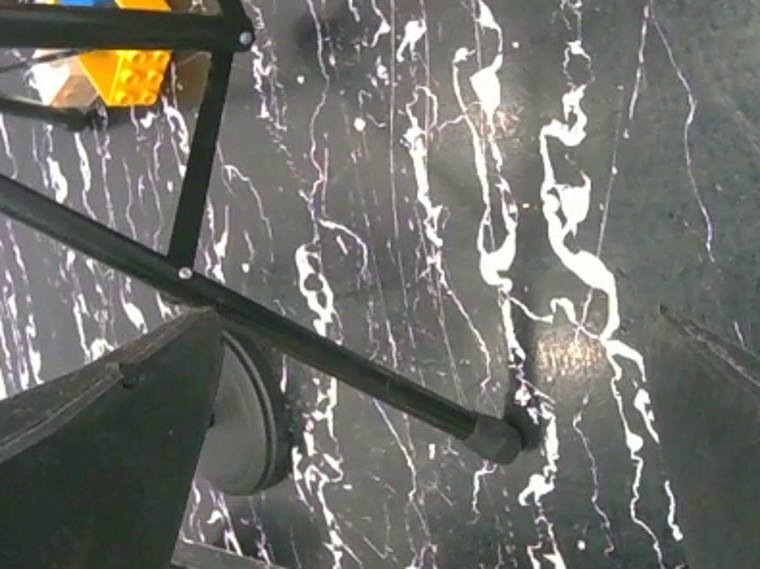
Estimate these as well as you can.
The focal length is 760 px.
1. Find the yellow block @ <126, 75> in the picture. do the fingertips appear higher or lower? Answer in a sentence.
The fingertips are lower in the picture.
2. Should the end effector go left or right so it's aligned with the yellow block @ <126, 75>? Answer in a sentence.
To bring the tool in line with the yellow block @ <126, 75>, nudge it left.
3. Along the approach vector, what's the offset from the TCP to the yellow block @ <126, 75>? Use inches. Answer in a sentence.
In the pointing direction, the distance still to close between the jaws and the yellow block @ <126, 75> is 11.2in.
